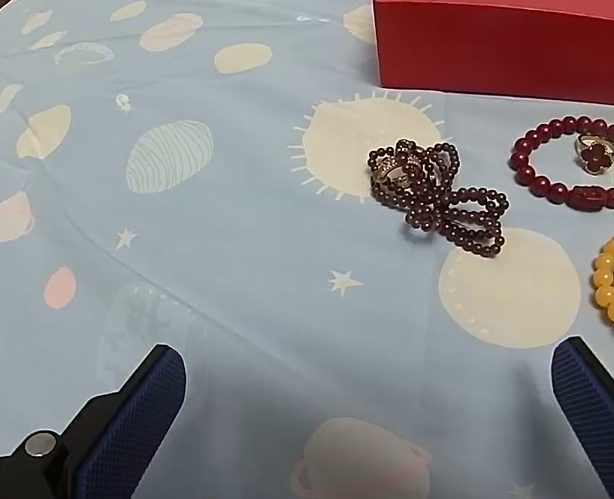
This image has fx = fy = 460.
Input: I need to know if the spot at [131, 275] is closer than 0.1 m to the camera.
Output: nope
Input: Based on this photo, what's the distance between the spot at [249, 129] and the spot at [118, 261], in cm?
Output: approx 8.5 cm
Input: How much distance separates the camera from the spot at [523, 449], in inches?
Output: Estimated at 4.5 in.
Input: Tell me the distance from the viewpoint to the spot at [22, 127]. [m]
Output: It's roughly 0.256 m from the lens.
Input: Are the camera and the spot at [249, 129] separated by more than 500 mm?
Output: nope
